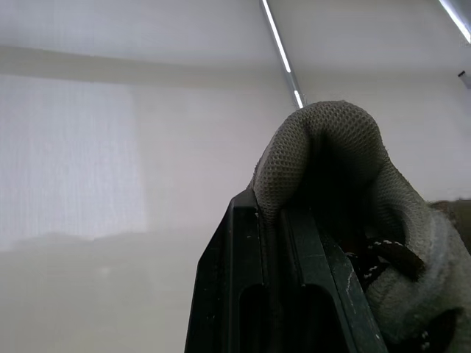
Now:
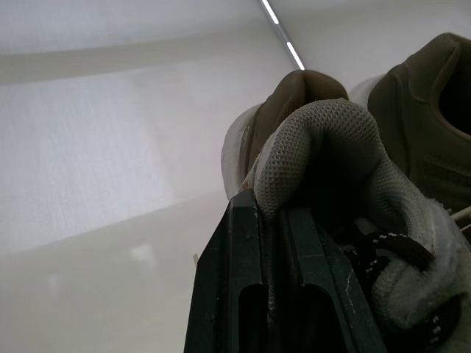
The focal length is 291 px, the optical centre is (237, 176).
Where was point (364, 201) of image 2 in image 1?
on the gripper
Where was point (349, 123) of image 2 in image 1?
on the gripper
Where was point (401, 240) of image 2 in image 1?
on the gripper
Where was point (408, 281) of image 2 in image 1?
on the gripper
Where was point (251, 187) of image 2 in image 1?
on the gripper
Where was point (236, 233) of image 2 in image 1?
on the gripper
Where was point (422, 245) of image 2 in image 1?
on the gripper
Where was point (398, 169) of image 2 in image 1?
on the gripper
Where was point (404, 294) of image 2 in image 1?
on the gripper
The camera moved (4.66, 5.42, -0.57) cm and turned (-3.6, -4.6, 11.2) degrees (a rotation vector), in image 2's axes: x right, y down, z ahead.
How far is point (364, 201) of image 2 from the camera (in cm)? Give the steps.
Same point in image 1: it moves with the camera, so can't triangulate
Depth by eye ≈ 9.0 cm
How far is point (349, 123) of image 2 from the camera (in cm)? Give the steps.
Same point in image 1: it moves with the camera, so can't triangulate
Depth by eye ≈ 7.9 cm
